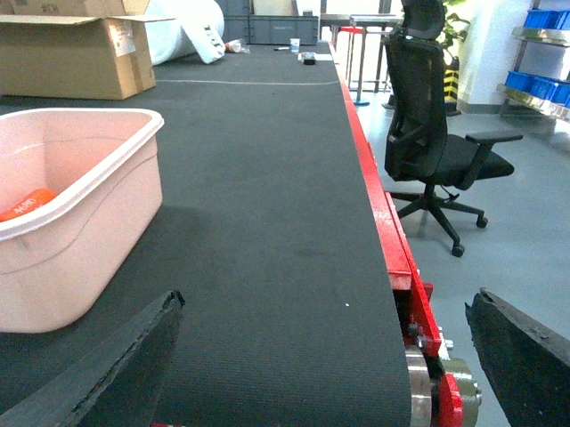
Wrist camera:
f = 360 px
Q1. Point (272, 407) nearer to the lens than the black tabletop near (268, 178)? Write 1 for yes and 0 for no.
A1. 1

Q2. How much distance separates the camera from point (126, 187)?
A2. 423 millimetres

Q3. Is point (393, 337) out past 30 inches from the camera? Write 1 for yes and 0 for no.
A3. 0

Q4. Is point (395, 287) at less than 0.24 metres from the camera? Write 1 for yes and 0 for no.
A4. 0

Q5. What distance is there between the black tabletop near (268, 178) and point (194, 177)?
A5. 143 millimetres

